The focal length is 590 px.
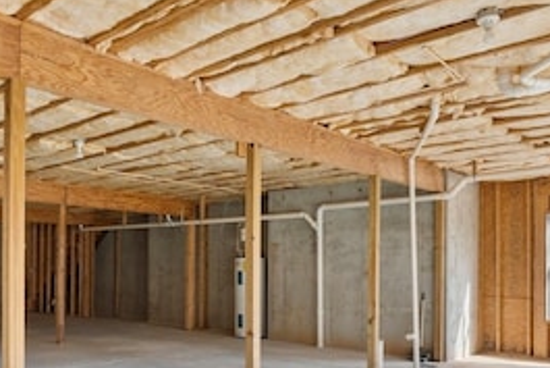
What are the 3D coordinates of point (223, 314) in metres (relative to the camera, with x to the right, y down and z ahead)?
(-0.97, 2.37, 10.27)

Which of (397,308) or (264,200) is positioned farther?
(264,200)

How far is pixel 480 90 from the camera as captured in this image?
4.43 meters

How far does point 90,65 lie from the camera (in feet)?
11.1

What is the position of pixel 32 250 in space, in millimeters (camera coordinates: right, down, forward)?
(-5580, 1520, 12634)

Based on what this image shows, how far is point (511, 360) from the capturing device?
787 cm

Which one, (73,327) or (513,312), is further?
(73,327)

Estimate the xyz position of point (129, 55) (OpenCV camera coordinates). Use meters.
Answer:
(-0.89, -0.76, 3.54)

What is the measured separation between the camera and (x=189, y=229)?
10571 millimetres

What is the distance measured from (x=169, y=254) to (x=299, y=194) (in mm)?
3231

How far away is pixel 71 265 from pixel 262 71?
10.1 metres

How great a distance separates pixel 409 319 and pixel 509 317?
56.2 inches

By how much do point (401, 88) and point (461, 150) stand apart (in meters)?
2.58

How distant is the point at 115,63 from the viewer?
3522 millimetres

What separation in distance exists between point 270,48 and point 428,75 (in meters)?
1.15

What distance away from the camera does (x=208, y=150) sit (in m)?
6.37

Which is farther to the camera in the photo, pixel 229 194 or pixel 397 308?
pixel 229 194

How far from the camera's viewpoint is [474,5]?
10.2 feet

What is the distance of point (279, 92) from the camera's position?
436 cm

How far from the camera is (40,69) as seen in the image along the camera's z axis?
10.2ft

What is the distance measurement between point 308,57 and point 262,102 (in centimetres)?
100
